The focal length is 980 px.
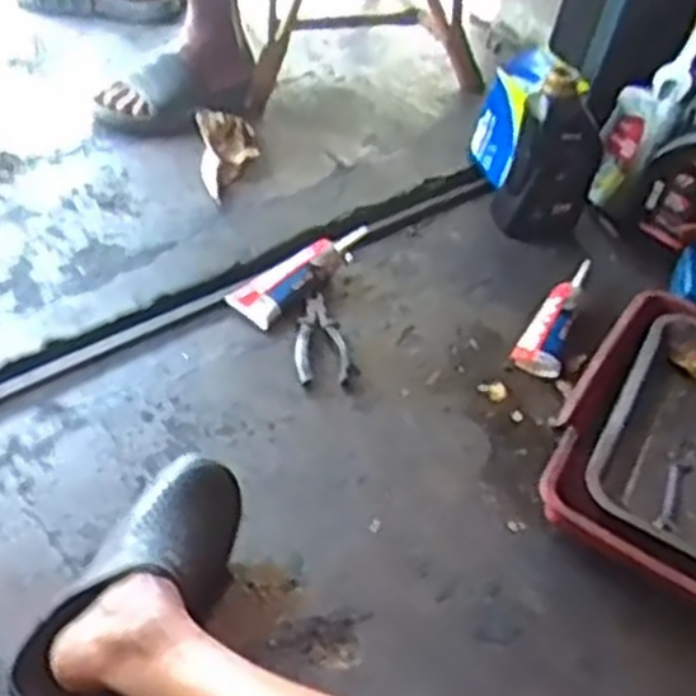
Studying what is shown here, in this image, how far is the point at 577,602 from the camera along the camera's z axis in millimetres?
989

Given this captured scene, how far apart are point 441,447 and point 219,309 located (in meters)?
0.32

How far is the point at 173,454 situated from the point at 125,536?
0.635ft

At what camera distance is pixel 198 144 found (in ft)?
4.61

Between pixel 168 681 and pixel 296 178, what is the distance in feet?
2.85

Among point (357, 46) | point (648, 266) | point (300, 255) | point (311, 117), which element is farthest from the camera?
point (357, 46)

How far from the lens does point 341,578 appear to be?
3.055 feet

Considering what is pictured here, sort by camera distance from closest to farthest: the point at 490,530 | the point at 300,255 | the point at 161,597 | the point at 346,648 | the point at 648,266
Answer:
the point at 161,597
the point at 346,648
the point at 490,530
the point at 300,255
the point at 648,266

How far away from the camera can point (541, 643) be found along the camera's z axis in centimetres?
92.4

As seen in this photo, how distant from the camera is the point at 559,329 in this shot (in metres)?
1.25

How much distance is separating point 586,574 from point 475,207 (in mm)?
608

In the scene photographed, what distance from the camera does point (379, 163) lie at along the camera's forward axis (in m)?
1.48

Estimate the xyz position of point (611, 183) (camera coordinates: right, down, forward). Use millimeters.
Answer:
(371, -230, 1456)

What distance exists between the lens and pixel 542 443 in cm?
110.3

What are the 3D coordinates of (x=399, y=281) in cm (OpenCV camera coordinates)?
(6.5, -8.5, 129.3)

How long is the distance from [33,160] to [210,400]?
522mm

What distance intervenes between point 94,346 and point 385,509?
0.39 meters

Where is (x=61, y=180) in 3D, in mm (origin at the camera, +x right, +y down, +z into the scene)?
(-395, -229, 1342)

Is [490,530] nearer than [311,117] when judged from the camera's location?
Yes

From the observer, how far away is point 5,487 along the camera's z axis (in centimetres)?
94.2

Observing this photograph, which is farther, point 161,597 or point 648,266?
point 648,266

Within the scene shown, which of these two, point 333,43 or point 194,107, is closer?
point 194,107

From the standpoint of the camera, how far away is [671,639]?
98.6 cm
